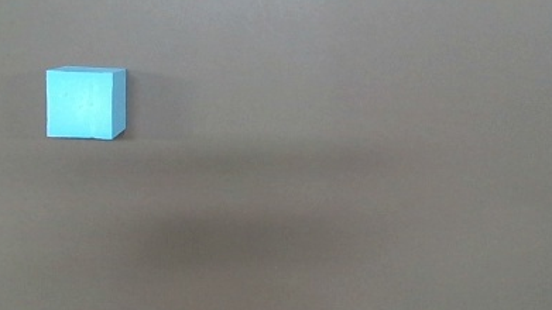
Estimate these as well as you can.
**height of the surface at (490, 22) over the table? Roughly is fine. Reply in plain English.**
The surface at (490, 22) is 0 cm above the table.

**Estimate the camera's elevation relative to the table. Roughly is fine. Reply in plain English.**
The camera is 54 cm above the table.

